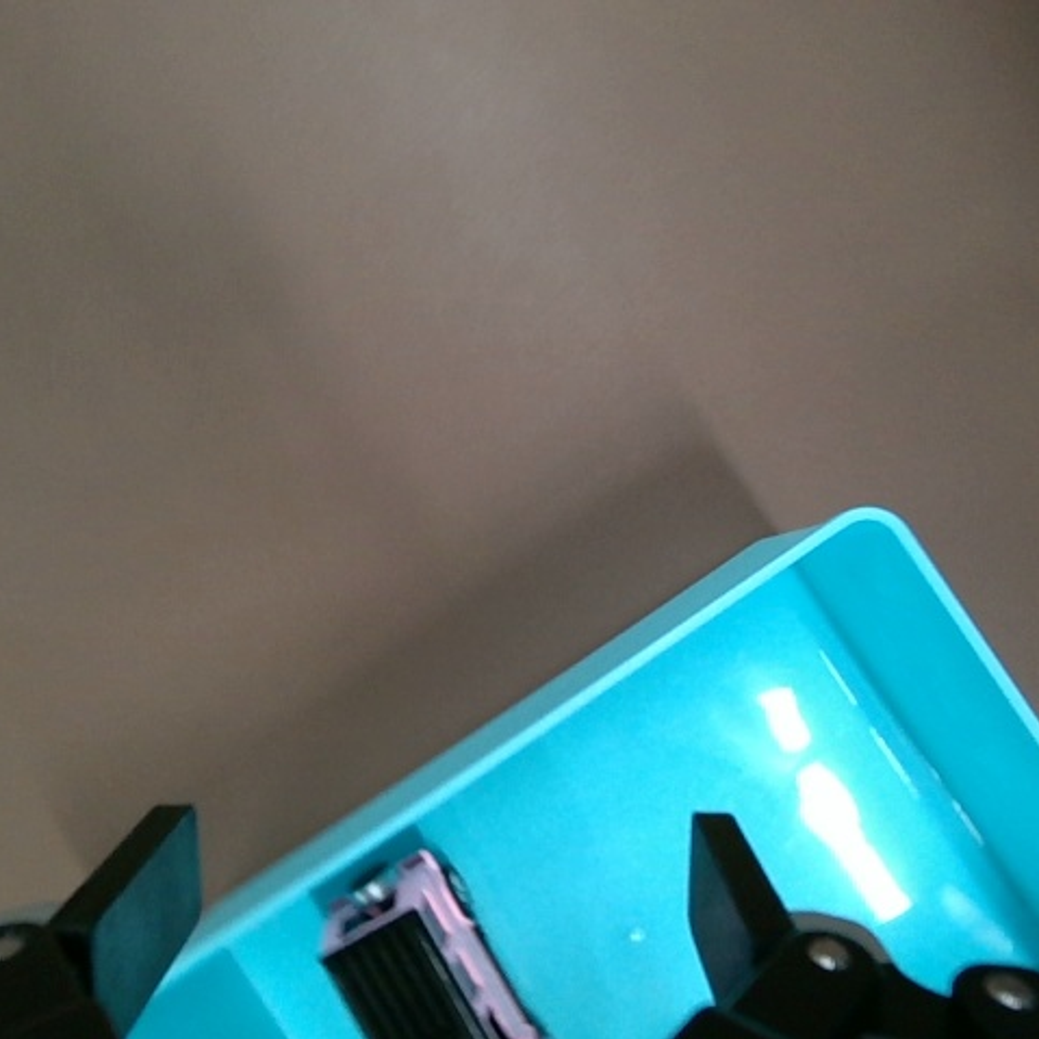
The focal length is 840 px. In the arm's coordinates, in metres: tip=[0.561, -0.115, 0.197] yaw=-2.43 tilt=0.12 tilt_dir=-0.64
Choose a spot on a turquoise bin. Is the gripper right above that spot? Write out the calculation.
Turquoise bin: pixel (816, 695)
Spot straight below the gripper: (490, 663)
Error right in the image ≈ 0.139 m
Error up in the image ≈ -0.016 m
Image right, in the arm's axes = (cos(yaw), sin(yaw)) = (cos(-2.43), sin(-2.43)) = (-0.757, -0.653)
Image up, in the arm's axes = (-sin(yaw), cos(yaw)) = (0.653, -0.757)
Move = error right × image right + error up × image up = 0.139 × (-0.757, -0.653) + (-0.016) × (0.653, -0.757) = (-0.116, -0.079) m
Target = tip + move = (0.561, -0.115) + (-0.116, -0.079) = (0.445, -0.194) m
Distance to move = √((-0.116)² + (-0.079)²) = 0.140 m
Lined up (within 0.02 m)? 0.140 ≥ 0.02, so no
